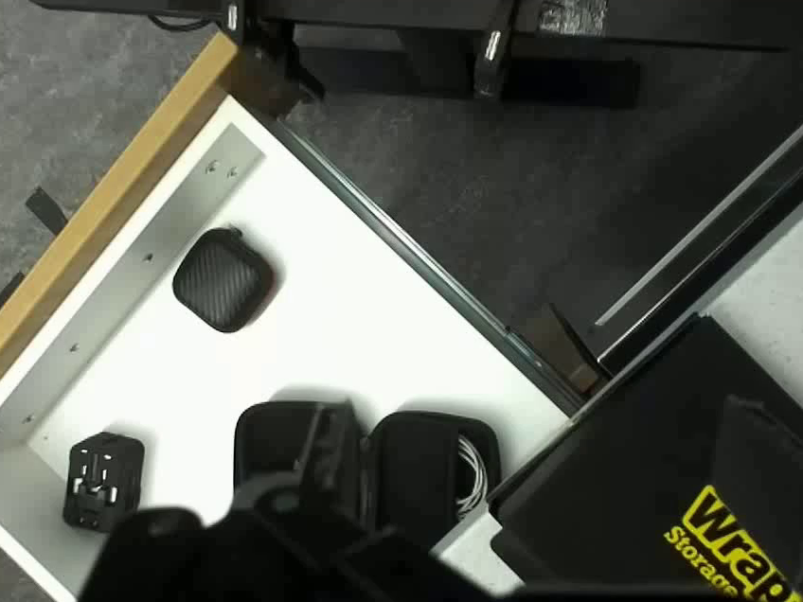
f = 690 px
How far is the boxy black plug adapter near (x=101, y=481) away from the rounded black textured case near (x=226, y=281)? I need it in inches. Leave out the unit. 8.5
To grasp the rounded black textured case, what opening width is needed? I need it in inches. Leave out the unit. 3.0
